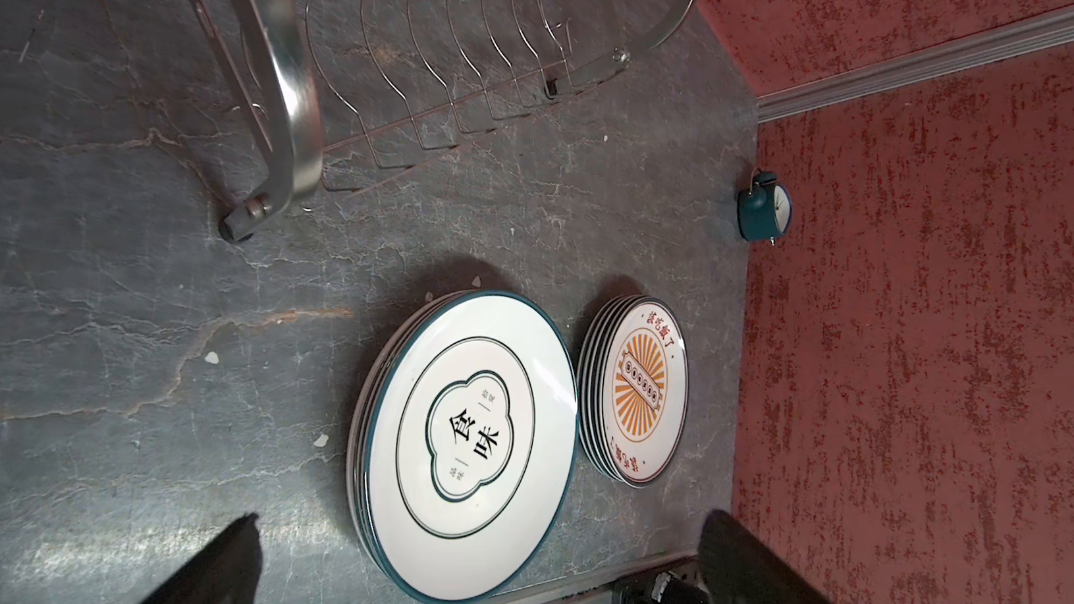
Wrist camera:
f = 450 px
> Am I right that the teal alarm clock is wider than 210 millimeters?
Nope.
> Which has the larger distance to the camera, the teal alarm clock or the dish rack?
teal alarm clock
